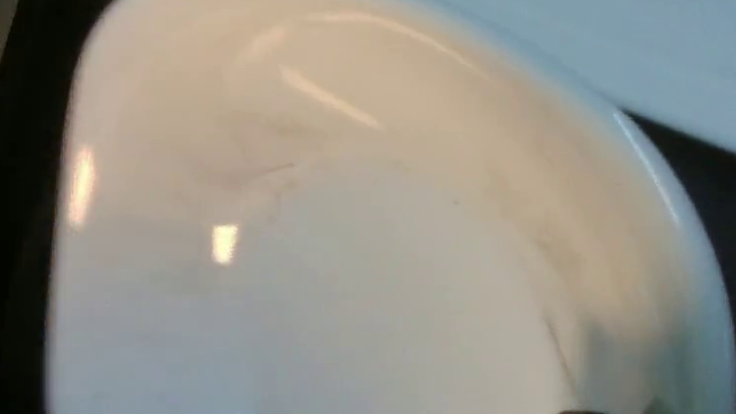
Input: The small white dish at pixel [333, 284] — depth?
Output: I'd say 14.0 cm.
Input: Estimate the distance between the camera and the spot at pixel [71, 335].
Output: Around 13.7 cm.
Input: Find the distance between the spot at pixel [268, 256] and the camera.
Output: It's 14.1 cm away.
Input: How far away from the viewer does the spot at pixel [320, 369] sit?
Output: About 14.1 cm from the camera.
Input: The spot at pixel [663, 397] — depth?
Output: 12.3 cm, roughly.
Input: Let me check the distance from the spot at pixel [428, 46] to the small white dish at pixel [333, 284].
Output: My estimate is 3.9 cm.
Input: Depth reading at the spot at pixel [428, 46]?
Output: 12.9 cm, roughly.
